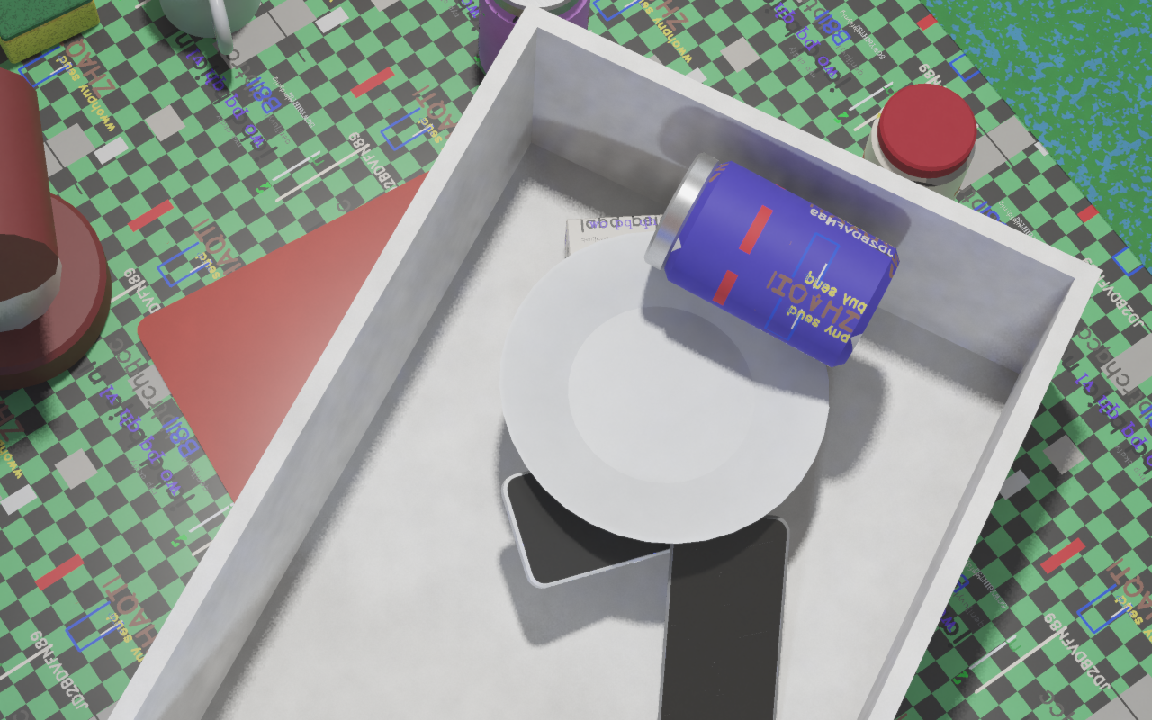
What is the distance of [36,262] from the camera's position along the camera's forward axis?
1515 mm

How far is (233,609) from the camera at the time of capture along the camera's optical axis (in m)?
1.53

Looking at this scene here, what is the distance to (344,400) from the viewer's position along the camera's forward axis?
1.56 m

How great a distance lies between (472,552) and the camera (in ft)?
5.37

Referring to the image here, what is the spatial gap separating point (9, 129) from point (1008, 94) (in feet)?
4.08

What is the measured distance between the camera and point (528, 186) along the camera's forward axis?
1732 millimetres

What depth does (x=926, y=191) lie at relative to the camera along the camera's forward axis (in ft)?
5.11

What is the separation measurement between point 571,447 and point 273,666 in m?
0.24

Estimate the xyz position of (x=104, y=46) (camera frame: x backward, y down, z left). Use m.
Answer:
(-1.763, -0.222, 0.334)

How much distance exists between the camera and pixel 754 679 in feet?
5.19

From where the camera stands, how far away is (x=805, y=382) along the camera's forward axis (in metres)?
1.60

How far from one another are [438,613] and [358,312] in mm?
225

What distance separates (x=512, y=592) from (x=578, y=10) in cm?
39.1

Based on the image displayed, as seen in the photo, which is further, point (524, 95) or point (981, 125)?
point (981, 125)

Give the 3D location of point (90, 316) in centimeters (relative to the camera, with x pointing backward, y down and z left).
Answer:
(-165.3, -2.9, 32.2)

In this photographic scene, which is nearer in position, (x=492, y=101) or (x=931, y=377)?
(x=492, y=101)
